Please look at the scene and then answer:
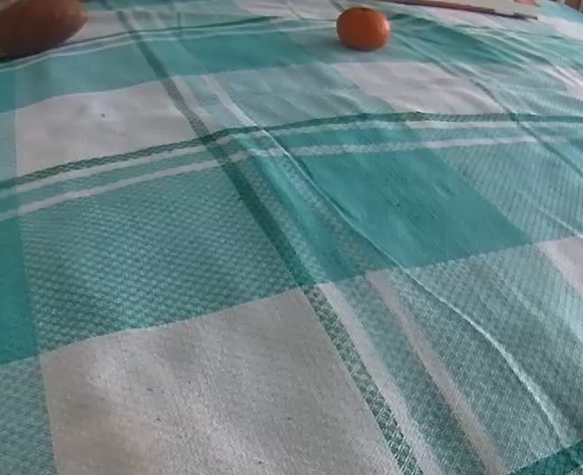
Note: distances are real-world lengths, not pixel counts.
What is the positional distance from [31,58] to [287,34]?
16.7 centimetres

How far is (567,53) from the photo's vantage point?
44.5cm

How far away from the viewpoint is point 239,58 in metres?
0.318

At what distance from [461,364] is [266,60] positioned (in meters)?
0.228

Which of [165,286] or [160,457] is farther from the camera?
[165,286]

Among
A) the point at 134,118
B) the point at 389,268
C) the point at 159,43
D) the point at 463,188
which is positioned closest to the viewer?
the point at 389,268

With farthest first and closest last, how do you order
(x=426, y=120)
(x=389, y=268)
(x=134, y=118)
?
(x=426, y=120)
(x=134, y=118)
(x=389, y=268)

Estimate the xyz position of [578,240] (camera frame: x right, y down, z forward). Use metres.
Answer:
(0.118, -0.005, 0.208)

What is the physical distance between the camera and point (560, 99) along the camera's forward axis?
33.7cm

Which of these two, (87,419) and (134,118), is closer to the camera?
(87,419)

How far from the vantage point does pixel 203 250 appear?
0.578ft

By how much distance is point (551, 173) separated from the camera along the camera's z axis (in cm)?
25.1

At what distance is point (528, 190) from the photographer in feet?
0.763

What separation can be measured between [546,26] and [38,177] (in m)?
0.537

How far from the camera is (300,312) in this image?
0.515 ft

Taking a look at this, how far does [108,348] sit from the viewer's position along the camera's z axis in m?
0.141

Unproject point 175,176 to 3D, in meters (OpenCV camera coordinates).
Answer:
(-0.043, -0.024, 0.208)

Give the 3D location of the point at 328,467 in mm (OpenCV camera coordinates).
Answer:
(9, 52, 119)

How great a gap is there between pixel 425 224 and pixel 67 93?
0.636 feet

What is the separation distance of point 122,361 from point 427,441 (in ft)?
0.267

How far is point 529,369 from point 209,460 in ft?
0.315

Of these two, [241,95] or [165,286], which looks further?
[241,95]

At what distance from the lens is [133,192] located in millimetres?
198
